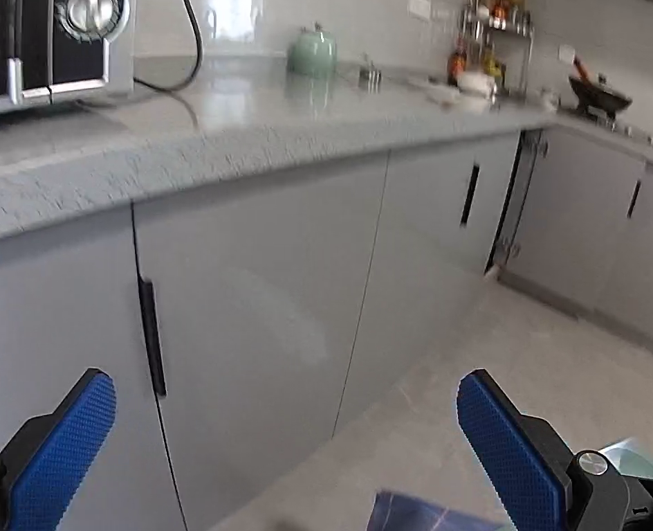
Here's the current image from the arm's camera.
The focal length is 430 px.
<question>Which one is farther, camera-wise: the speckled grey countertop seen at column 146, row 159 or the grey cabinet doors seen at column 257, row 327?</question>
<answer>the grey cabinet doors</answer>
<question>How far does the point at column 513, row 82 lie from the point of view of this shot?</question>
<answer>198.5 cm</answer>
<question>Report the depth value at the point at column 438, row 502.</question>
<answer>88.3 cm</answer>
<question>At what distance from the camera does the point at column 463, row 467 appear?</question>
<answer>97.8 cm</answer>
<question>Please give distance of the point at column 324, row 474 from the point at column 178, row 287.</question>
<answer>70.8 cm</answer>
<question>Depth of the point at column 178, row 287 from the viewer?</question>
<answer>40.3 cm</answer>
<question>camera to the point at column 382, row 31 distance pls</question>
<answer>138.2 cm</answer>
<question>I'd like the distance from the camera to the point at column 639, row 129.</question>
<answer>165.4 cm</answer>
